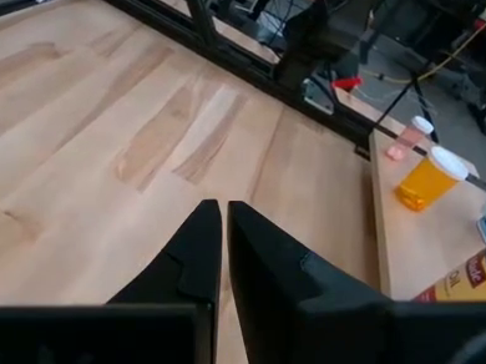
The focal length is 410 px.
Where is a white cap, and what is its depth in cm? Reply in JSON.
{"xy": [446, 161], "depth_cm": 43.7}
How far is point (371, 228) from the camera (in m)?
0.487
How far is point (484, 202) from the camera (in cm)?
55.7
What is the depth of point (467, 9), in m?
3.355
